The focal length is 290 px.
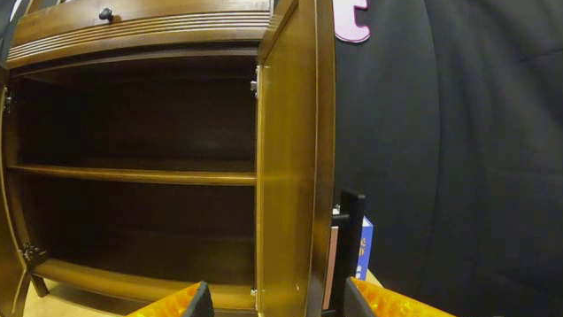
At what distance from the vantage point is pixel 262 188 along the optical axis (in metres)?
0.391

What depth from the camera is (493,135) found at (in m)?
0.747

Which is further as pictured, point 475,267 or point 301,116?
point 475,267

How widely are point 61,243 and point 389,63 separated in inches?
49.28

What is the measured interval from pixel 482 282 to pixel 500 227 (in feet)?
0.768

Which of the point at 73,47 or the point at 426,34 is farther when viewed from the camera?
the point at 426,34

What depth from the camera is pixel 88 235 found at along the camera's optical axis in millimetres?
712

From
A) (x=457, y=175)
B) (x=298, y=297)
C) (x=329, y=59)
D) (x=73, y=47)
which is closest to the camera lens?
(x=329, y=59)

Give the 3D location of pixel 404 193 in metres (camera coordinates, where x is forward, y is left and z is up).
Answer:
(0.950, -0.442, -0.143)

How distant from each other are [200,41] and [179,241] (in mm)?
654

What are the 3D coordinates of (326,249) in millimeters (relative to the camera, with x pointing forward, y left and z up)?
(150, -25, -57)

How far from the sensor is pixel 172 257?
67.0 cm

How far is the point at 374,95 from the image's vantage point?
928mm

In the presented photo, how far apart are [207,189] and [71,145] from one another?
0.444 meters

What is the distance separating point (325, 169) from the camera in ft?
0.482

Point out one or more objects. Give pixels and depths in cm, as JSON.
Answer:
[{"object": "cabinet", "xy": [141, 18], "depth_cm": 39.0}]

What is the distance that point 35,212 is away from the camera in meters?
0.498

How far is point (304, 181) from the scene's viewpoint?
171mm
